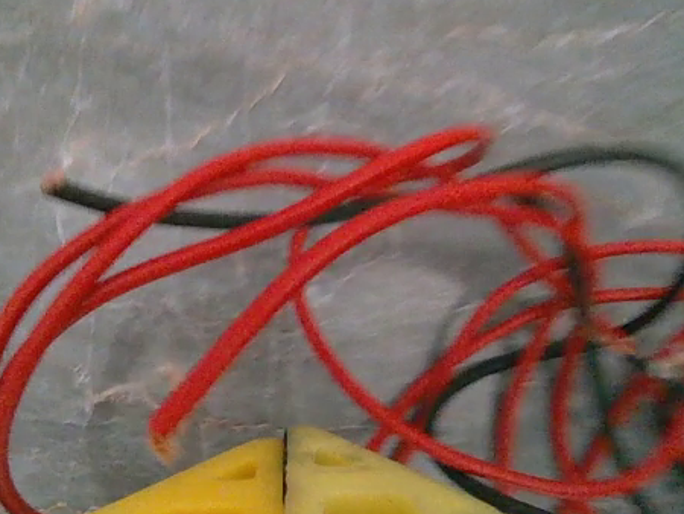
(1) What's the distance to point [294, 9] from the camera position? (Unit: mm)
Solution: 157mm
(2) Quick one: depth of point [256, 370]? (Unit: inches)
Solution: 5.7in
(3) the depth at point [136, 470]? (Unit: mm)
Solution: 136mm
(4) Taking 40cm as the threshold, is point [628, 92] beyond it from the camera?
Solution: nope
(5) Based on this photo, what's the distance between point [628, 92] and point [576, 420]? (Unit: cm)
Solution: 9.0cm
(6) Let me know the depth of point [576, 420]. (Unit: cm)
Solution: 15.7cm
